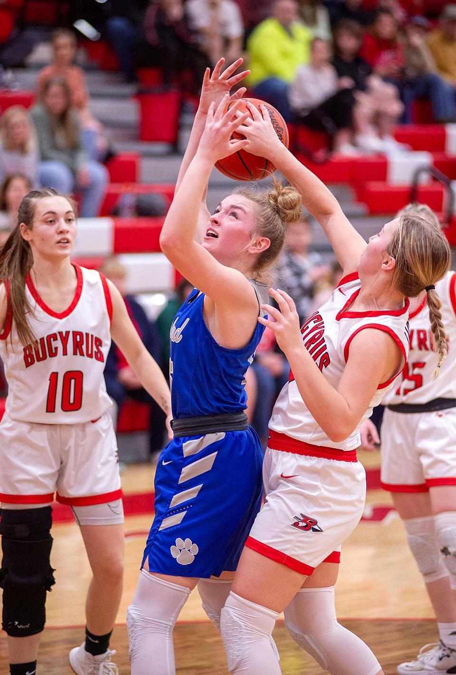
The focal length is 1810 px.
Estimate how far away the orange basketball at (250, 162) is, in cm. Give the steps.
Opposite edges: (270, 104), (237, 180)
Real span ≈ 27.4 cm
Apparent span = sqrt((270 - 237)^2 + (180 - 104)^2) = 83 px
Distance = focal length * real span / apparent span = 1810 * 27.4 / 83 = 597.5 cm
